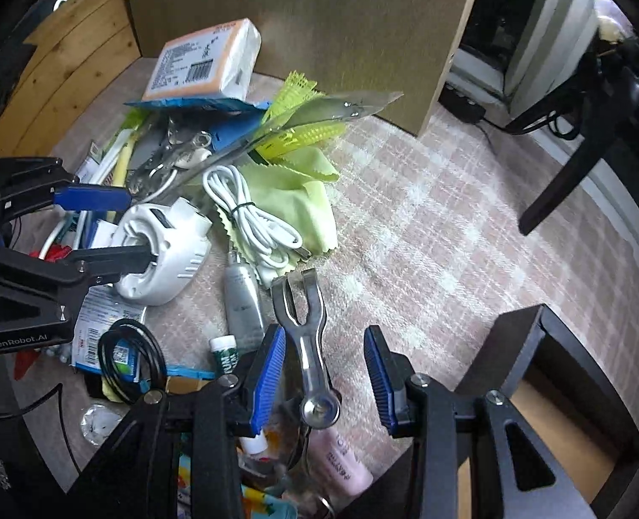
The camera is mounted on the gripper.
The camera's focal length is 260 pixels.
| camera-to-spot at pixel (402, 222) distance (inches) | 6.3 |
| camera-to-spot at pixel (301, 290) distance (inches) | 6.0 |
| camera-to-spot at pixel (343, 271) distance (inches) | 6.1 |
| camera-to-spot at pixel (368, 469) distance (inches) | 4.7 |
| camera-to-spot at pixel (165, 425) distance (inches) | 2.3 |
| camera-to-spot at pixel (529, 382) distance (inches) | 4.7 |
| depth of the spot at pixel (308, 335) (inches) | 5.2 |
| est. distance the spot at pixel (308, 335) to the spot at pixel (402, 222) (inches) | 3.6 |
